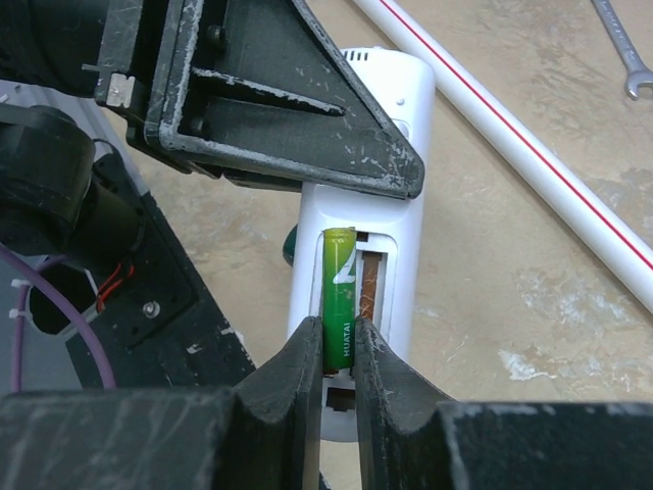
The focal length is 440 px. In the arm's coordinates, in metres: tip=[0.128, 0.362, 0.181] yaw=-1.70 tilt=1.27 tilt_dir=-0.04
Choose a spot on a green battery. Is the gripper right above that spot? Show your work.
Green battery: pixel (339, 237)
Where the gripper would land: (409, 393)
Offset right in the image ≈ 0.006 m (measured in the arm's xy plane; from this camera angle, the point appears left of the landing spot)
Offset up in the image ≈ 0.023 m
Image right, in the arm's axes = (cos(yaw), sin(yaw)) = (cos(-1.70), sin(-1.70)) = (-0.129, -0.992)
Image up, in the arm's axes = (-sin(yaw), cos(yaw)) = (0.992, -0.129)
Move = offset right * image right + offset up * image up = 0.006 * (-0.129, -0.992) + 0.023 * (0.992, -0.129) = (0.022, -0.009) m
New position = tip + move = (0.128, 0.362) + (0.022, -0.009) = (0.150, 0.353) m
Distance to move = sqrt(0.022^2 + (-0.009)^2) = 0.024 m
Lined up (within 0.02 m)? 0.024 >= 0.02, so no
